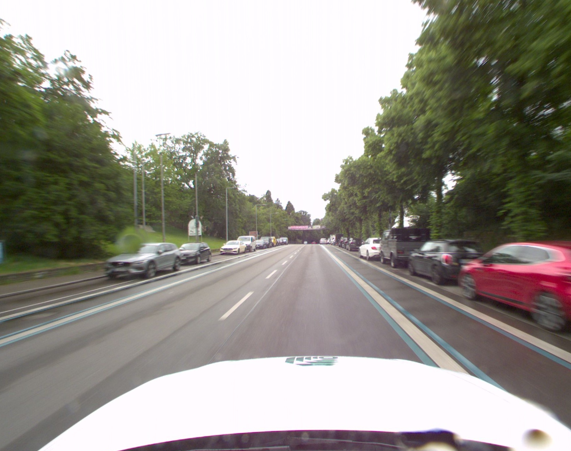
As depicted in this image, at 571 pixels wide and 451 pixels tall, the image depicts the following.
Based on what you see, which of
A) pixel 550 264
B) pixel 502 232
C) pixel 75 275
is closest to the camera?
pixel 550 264

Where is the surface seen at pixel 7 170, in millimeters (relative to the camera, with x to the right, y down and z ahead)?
(-12106, -2372, 15097)

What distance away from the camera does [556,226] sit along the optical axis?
51.8 ft

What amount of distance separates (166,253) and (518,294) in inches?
570

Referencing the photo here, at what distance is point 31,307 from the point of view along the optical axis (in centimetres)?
861

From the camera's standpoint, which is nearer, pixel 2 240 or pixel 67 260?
pixel 2 240

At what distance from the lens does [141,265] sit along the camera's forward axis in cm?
1396

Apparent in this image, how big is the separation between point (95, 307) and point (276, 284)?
4735 millimetres

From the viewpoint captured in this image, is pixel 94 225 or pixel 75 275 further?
pixel 94 225

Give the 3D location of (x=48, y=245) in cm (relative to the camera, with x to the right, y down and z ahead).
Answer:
(-1237, 105, 1786)

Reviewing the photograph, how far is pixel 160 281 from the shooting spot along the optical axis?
41.9 feet

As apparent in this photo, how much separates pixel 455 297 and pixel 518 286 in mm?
2010

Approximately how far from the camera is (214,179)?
53.2 m

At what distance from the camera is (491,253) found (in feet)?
21.9

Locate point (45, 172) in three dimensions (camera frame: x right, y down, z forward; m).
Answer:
(-11.66, -2.53, 16.75)

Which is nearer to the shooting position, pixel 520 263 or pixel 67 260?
pixel 520 263

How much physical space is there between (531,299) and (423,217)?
112 feet

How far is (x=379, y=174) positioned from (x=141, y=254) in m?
18.4

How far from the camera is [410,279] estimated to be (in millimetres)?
10733

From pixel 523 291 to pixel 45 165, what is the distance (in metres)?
22.0

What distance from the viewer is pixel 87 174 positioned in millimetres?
17317

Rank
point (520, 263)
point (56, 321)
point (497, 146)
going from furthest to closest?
point (497, 146) > point (56, 321) > point (520, 263)

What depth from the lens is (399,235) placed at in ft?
48.7
